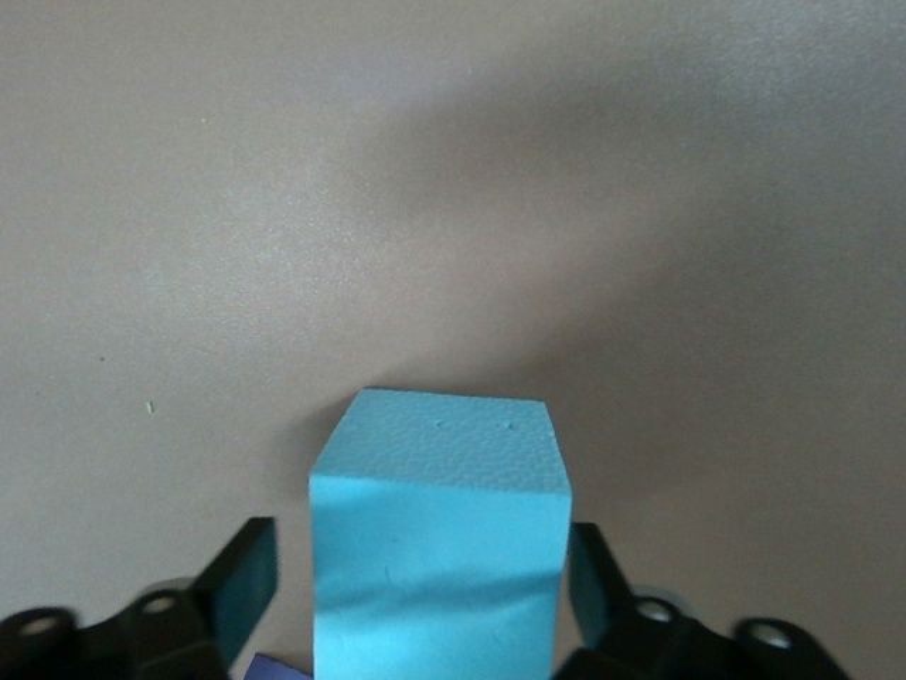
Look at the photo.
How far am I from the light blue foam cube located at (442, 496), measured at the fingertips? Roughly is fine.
approximately 0.05m
